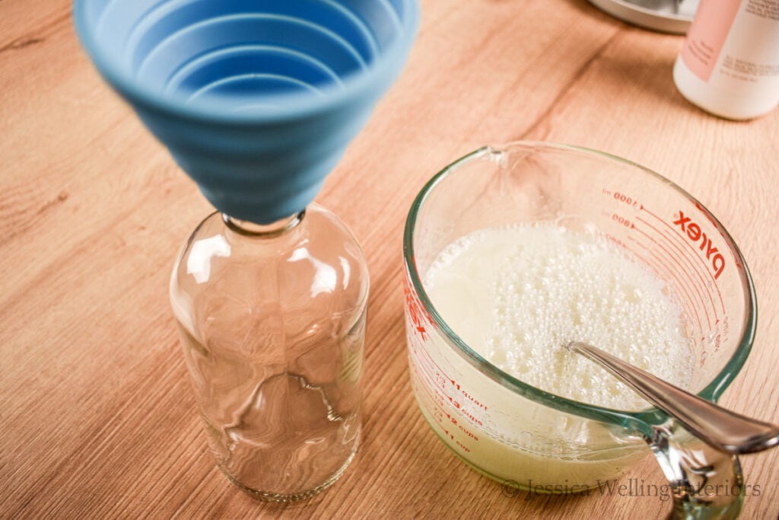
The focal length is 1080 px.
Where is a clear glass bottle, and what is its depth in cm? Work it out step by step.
Position in the image: (275, 347)
Edge pixels: (263, 225), (289, 499)
Span in the image = sqrt((289 - 263)^2 + (499 - 225)^2) = 275 px
Actual span: about 12.5 cm
Depth = focal length * actual span / span in the image = 1080 * 12.5 / 275 = 49.1 cm
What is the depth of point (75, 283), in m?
0.565
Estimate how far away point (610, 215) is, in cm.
57.2
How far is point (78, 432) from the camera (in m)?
0.512
